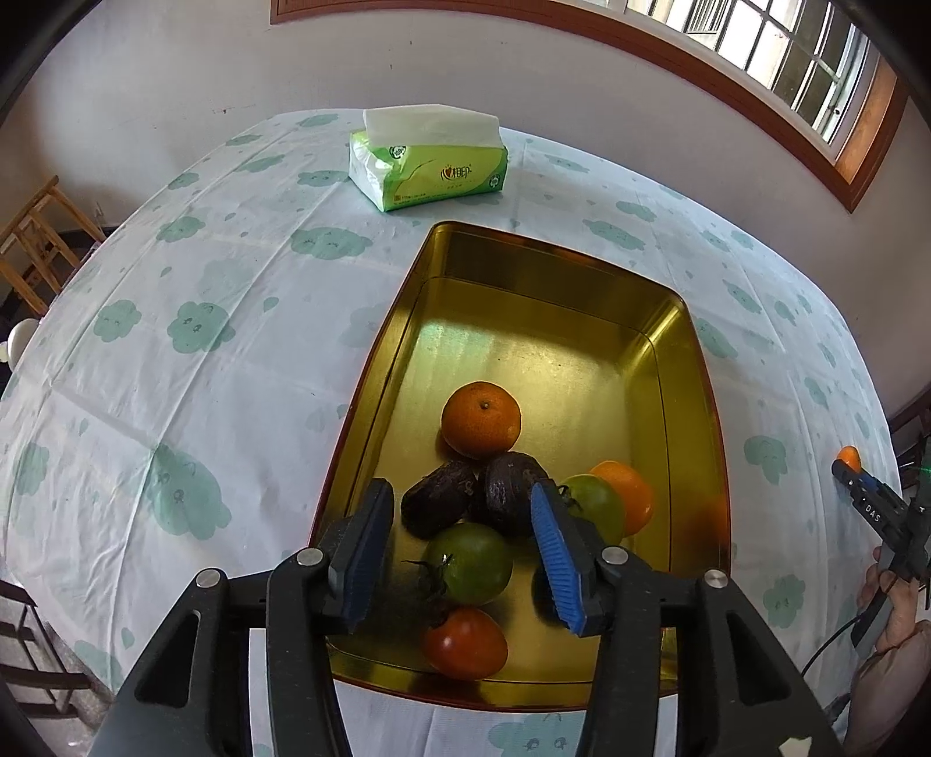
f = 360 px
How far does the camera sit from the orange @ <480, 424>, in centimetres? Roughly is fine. 16 centimetres
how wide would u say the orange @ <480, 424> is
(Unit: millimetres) 37 millimetres
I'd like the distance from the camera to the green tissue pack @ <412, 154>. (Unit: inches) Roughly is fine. 10 inches
